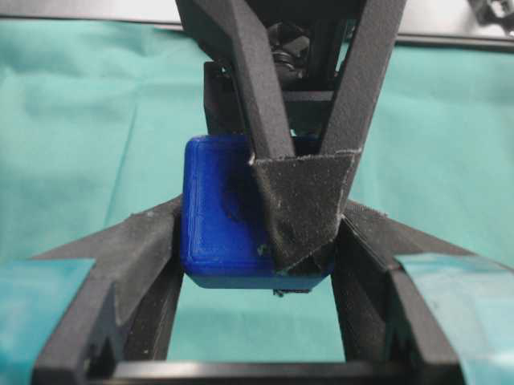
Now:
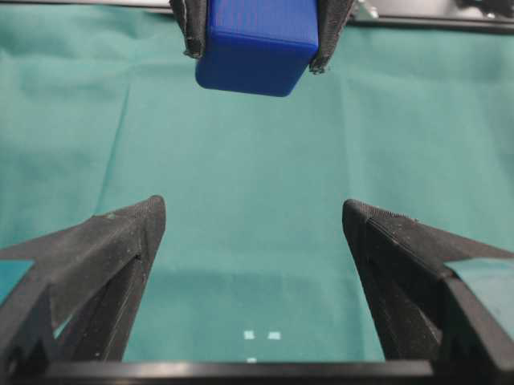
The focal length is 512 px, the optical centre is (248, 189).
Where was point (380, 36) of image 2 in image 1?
[399, 55]
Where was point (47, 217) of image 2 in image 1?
[49, 247]
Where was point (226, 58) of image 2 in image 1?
moved
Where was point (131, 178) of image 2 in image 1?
[137, 205]
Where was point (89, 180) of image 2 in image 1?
[93, 207]
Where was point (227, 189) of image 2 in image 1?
hidden
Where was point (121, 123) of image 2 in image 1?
[128, 146]
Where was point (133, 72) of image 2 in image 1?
[141, 92]
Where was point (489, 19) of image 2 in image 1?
[511, 38]
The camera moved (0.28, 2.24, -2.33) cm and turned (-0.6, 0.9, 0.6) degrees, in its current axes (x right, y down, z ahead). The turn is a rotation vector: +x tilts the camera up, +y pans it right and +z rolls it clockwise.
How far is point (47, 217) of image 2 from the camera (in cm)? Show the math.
Match in image 1: (49, 247)
Lens distortion: small
Corrected for the turn = (49, 247) rotated by (0.6, -0.9, -0.6) degrees = (41, 244)
Parallax in y = 244 - 217 = 27 px
Pixels from centre = 244 - 189 = 55 px
Depth = (focal length · move down - pixels from centre · move ahead) / parallax = (512 · 2.24 - 55 · (-2.33)) / 27 = (1146.88 - (-128.15)) / 27 = 1275.03 / 27 = 47.2 cm
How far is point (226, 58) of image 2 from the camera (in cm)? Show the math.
Match in image 1: it moved, so can't triangulate
Estimated depth ≈ 16.3 cm
